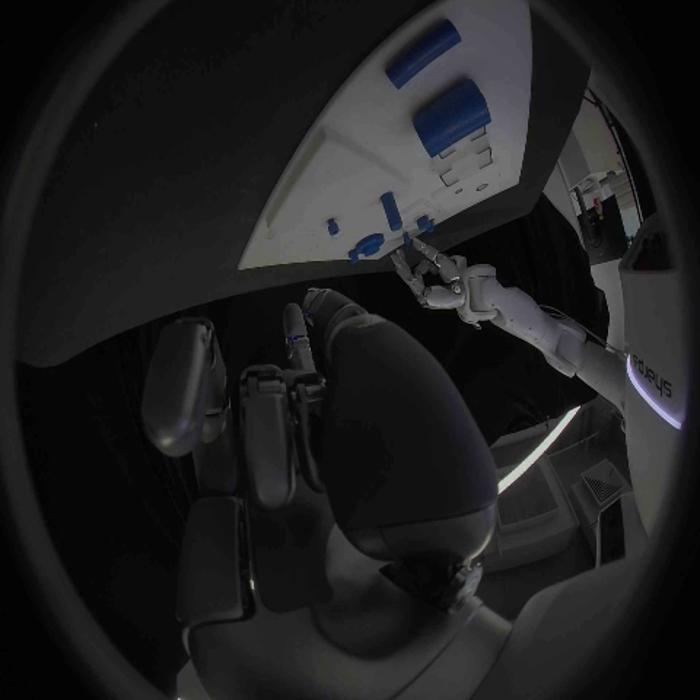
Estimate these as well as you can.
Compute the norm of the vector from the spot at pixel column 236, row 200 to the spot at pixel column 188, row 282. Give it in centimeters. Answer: 14.9 centimeters
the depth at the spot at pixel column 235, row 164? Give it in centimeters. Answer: 11.4 centimeters
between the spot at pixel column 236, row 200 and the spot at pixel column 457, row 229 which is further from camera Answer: the spot at pixel column 457, row 229
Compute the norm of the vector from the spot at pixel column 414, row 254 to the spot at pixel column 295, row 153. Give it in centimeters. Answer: 53.2 centimeters
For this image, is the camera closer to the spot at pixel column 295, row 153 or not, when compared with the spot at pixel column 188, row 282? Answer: yes
